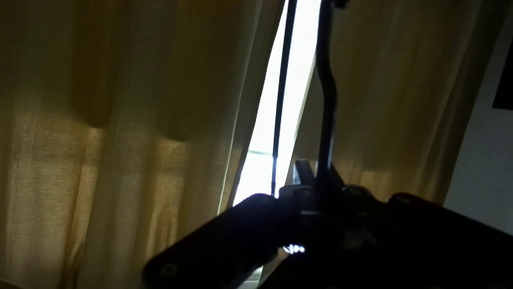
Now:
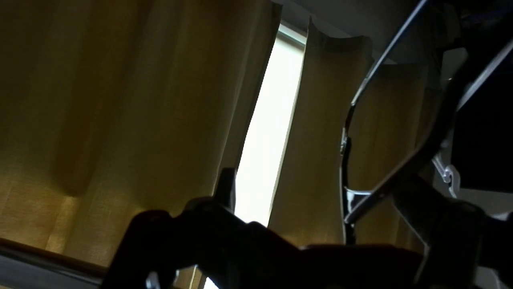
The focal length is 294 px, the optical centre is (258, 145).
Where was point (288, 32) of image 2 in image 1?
out of view
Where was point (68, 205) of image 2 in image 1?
[94, 137]
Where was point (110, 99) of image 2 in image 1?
[118, 22]
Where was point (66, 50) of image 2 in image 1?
out of view
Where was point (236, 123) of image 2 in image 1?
[258, 44]
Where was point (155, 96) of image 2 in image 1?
[166, 16]
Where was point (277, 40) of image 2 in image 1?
out of view
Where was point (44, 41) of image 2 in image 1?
out of view
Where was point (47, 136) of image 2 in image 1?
[59, 68]
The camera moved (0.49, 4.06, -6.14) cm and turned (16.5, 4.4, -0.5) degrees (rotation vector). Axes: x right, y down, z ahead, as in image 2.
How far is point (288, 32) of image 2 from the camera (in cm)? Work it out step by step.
Match in image 1: out of view, so can't triangulate
Estimated depth ≈ 130.4 cm
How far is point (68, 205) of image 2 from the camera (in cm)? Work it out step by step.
Match in image 1: (94, 137)
Lens distortion: small
Without the rotation = (94, 137) rotated by (-16.5, -4.4, 0.5) degrees = (56, 224)
Disparity in y = 224 - 205 = 19 px
Pixels from centre = 224 - 145 = 79 px
Depth = (focal length · move down - pixels from centre · move ahead) / disparity = (294 · 4.06 - 79 · (-6.14)) / 19 = (1193.64 - (-485.06)) / 19 = 1678.7 / 19 = 88.4 cm
